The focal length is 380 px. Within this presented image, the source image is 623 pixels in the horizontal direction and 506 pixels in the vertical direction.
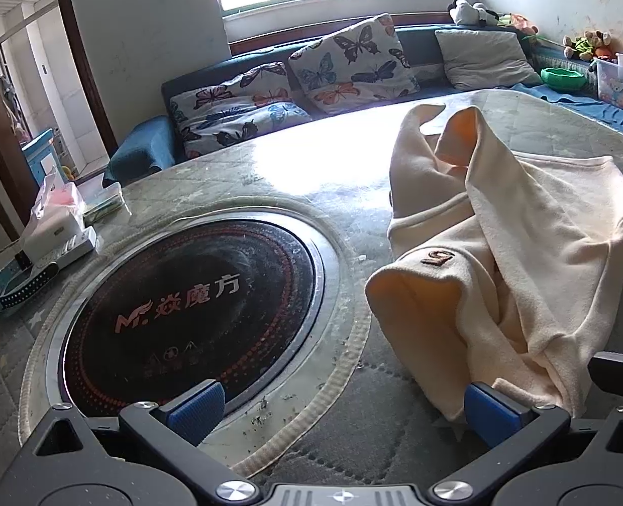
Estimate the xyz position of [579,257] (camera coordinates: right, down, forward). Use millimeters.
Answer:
(170, -2, 195)

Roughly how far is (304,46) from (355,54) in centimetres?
26.6

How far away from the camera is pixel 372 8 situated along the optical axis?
231.6 centimetres

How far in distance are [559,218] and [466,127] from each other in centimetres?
10.2

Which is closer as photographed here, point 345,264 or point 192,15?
point 345,264

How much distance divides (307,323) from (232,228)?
6.00 inches

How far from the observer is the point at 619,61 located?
47.49 inches

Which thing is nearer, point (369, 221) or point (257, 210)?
point (369, 221)

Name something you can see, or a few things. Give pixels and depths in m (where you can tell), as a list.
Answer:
- watch [16, 286]
- black round hotplate [191, 302]: 0.273 m
- white box [57, 237]: 0.383 m
- cream sweatshirt [518, 241]

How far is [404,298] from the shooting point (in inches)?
7.07

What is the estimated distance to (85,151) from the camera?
3.736 meters

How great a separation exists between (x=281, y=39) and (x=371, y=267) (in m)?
2.265

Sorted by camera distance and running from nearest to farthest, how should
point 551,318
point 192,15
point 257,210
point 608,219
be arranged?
point 551,318, point 608,219, point 257,210, point 192,15

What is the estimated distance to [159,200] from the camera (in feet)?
1.456

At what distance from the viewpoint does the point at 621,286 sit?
0.569 feet

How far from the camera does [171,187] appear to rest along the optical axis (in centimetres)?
47.0

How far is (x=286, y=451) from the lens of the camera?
16.0cm

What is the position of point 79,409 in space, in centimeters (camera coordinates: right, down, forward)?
(-16.4, 10.2, 20.5)
